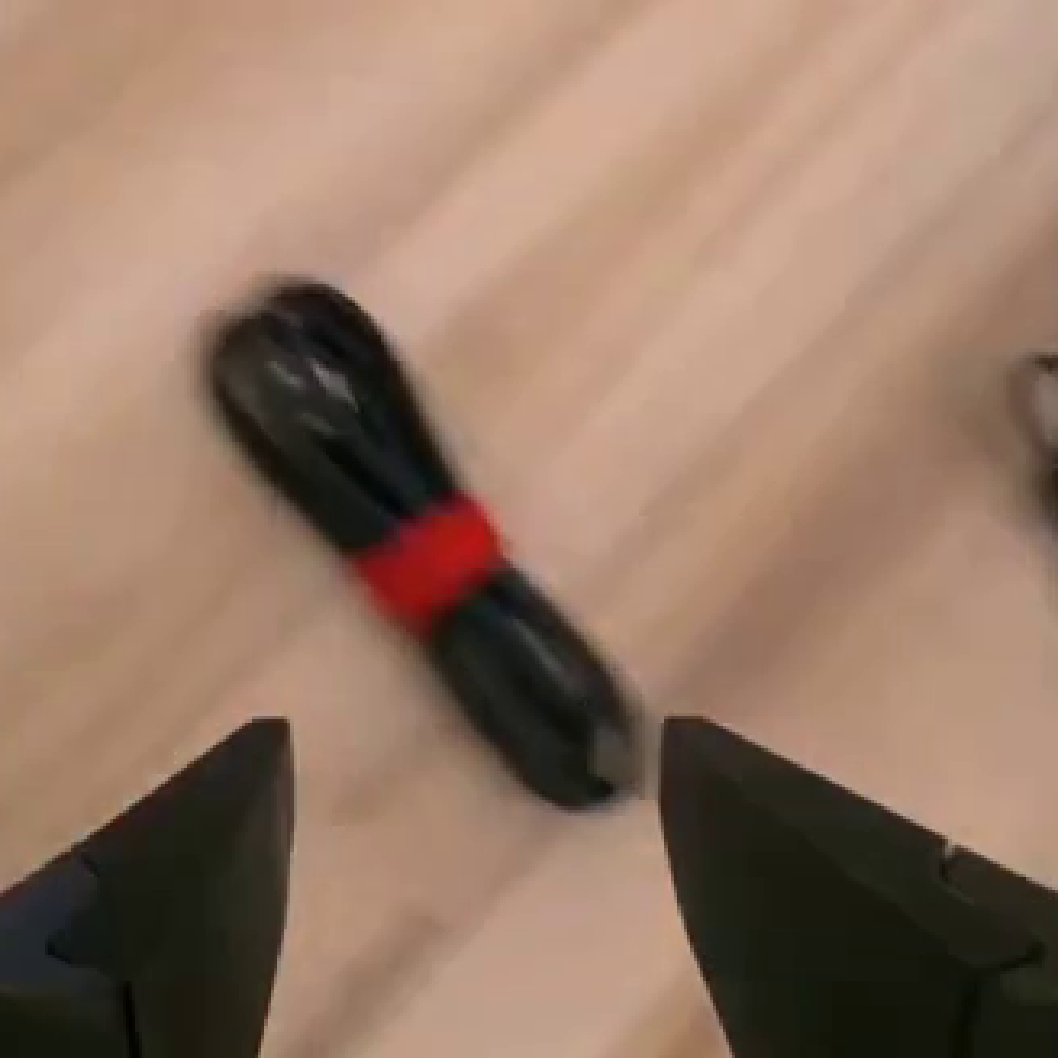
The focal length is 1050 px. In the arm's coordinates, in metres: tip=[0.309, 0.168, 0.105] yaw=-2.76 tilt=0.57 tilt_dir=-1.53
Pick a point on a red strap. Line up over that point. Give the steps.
Red strap: at (427, 569)
Spot straight below the gripper: (328, 779)
Gap right in the image: about 0.017 m
Gap up in the image: about 0.042 m
Image right, in the arm's axes = (cos(yaw), sin(yaw)) = (cos(-2.76), sin(-2.76)) = (-0.928, -0.372)
Image up, in the arm's axes = (-sin(yaw), cos(yaw)) = (0.372, -0.928)
Move = gap right * image right + gap up * image up = 0.017 * (-0.928, -0.372) + 0.042 * (0.372, -0.928) = (0.000, -0.045) m
Target = tip + move = (0.309, 0.168) + (0.000, -0.045) = (0.309, 0.123) m
Distance to move = sqrt(0.000^2 + (-0.045)^2) = 0.045 m
Lined up already (within 0.02 m)? 0.045 >= 0.02, so no
